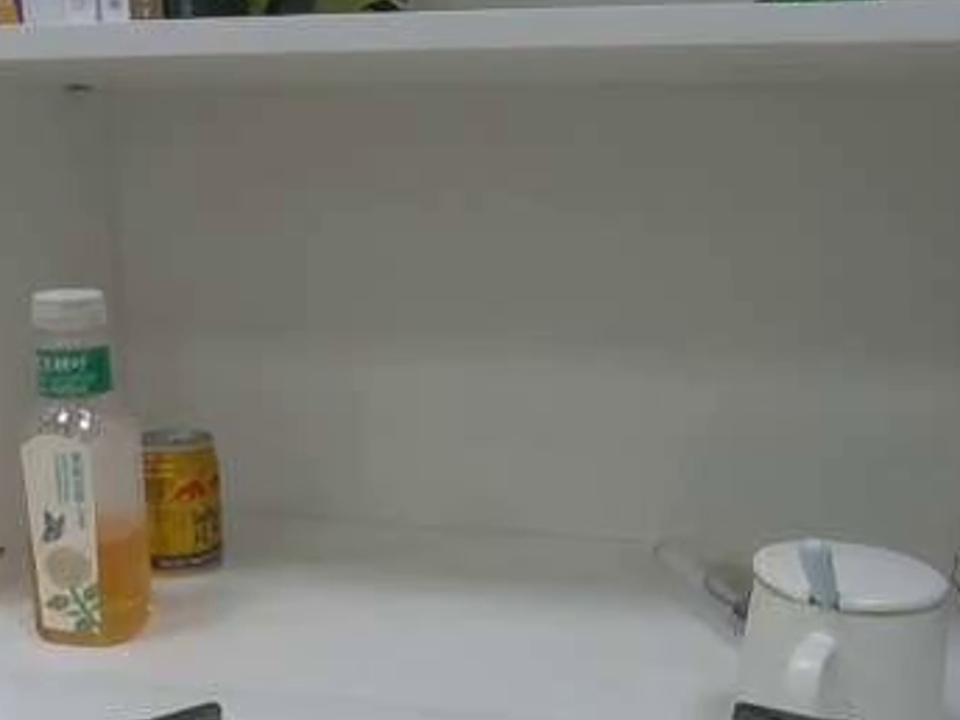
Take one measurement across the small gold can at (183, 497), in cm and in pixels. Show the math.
Real size: about 9.4 cm
Endpoints: (179, 431), (188, 568)
Size in the image = sqrt((188 - 179)^2 + (568 - 431)^2) = 137 px
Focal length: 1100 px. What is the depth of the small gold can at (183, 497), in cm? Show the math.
Depth = focal length * real size / size in the image = 1100 * 9.4 / 137 = 75.5 cm
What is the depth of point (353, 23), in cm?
54.5
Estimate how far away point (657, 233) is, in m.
0.767
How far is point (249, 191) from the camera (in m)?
0.823
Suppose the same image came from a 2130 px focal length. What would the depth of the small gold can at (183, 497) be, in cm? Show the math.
Depth = focal length * real size / size in the image = 2130 * 9.4 / 137 = 146.1 cm
